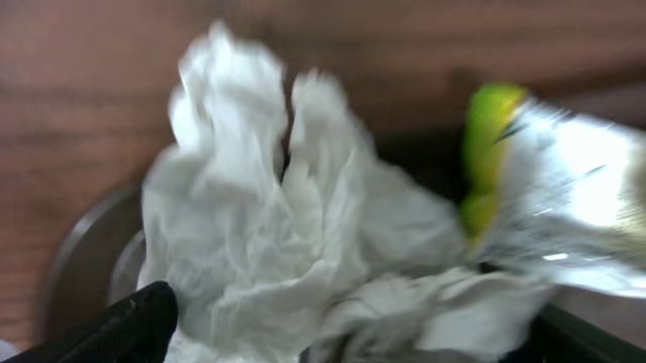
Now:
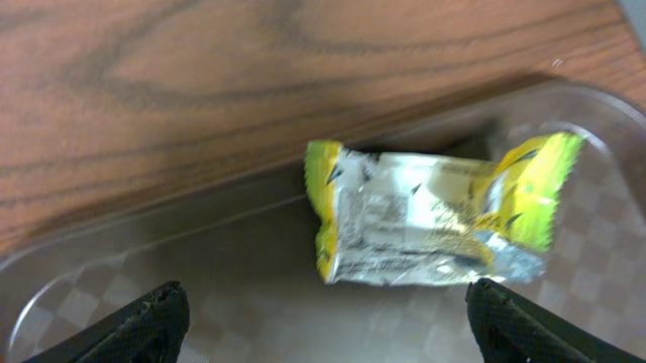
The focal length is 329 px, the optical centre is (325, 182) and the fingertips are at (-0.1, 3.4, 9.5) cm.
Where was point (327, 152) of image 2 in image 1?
[505, 100]
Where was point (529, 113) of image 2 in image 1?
out of view
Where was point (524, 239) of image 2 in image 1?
out of view
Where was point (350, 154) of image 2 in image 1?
[537, 107]
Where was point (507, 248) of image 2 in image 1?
out of view
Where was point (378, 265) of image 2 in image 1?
[535, 252]
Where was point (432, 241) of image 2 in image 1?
[607, 236]
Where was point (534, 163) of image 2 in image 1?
out of view
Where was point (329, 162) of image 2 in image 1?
[506, 114]
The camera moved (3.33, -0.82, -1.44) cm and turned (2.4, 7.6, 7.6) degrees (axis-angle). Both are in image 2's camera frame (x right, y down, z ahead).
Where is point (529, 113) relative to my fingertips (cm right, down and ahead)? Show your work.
Same point in image 1: out of view, so can't triangulate
Depth ≈ 15.0 cm
Right of the camera = (x - centre x) * depth / focal length = (529 - 325) * 15.0 / 329 = 9.3 cm
Down from the camera = (y - centre y) * depth / focal length = (113 - 182) * 15.0 / 329 = -3.1 cm
Offset = (right, down, depth) - fingertips = (9.3, -3.1, 15.0) - (-0.1, 3.4, 9.5) = (9.4, -6.5, 5.5) cm
If I closed now, would that point be between the fingertips? no
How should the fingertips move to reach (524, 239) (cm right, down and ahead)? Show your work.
Same point in image 1: out of view, so can't triangulate
Depth ≈ 10.3 cm
Right of the camera = (x - centre x) * depth / focal length = (524 - 325) * 10.3 / 329 = 6.2 cm
Down from the camera = (y - centre y) * depth / focal length = (239 - 182) * 10.3 / 329 = 1.8 cm
Offset = (right, down, depth) - fingertips = (6.2, 1.8, 10.3) - (-0.1, 3.4, 9.5) = (6.3, -1.6, 0.8) cm
If I closed now, would that point be between the fingertips? no
